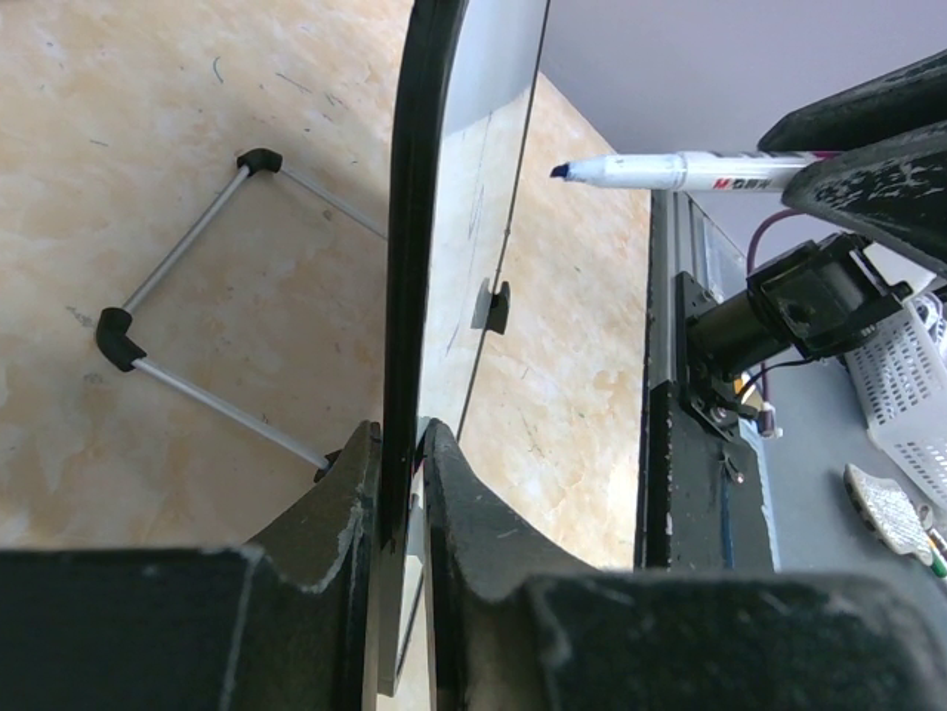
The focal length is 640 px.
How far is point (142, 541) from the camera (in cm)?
21.2
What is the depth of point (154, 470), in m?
0.226
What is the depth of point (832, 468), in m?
0.656
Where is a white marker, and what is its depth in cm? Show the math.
Pixel: (694, 169)
Edges: (552, 171), (798, 171)
Size in pixels = 798 - 552 = 246 px
Actual size ≈ 6.0 cm
Depth = focal length * actual size / size in pixels = 640 * 6.0 / 246 = 15.6 cm
